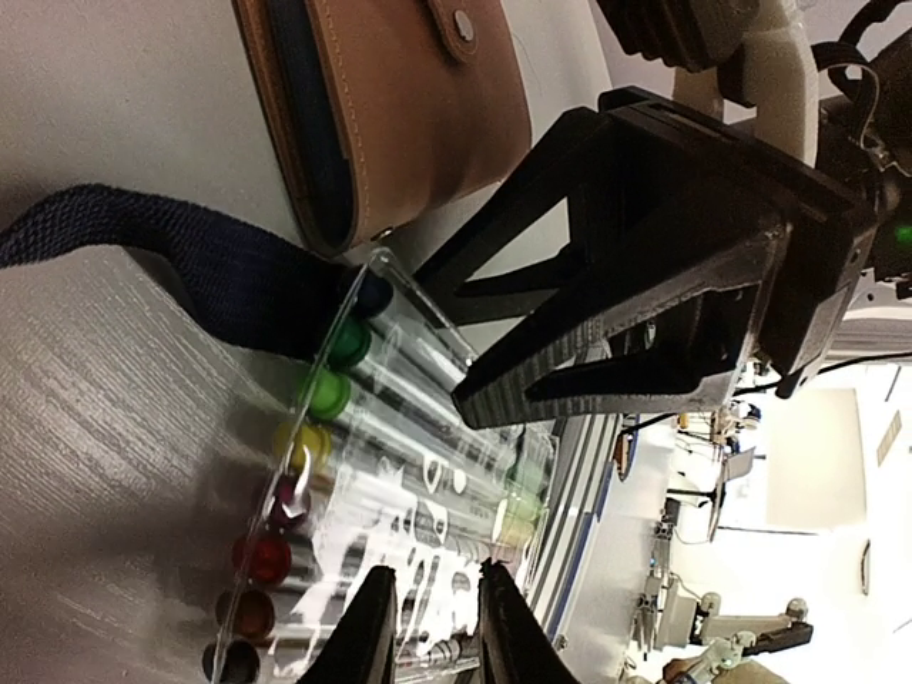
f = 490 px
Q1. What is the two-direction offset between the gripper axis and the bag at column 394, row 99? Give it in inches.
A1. Left by 0.5 in and up by 3.6 in.

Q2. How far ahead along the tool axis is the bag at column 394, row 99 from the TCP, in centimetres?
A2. 5.4 cm.

